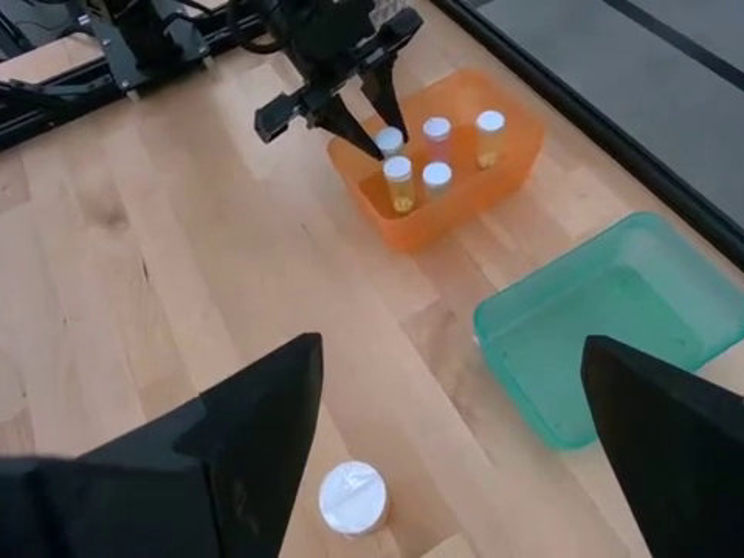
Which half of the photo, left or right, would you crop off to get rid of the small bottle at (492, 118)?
right
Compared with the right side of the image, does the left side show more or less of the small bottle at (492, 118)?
less
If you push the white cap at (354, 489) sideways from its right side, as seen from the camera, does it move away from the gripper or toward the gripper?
away from the gripper
